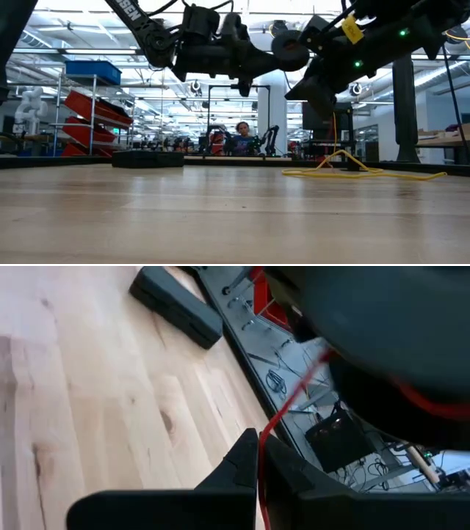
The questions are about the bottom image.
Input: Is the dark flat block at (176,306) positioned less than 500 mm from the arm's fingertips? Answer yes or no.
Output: yes
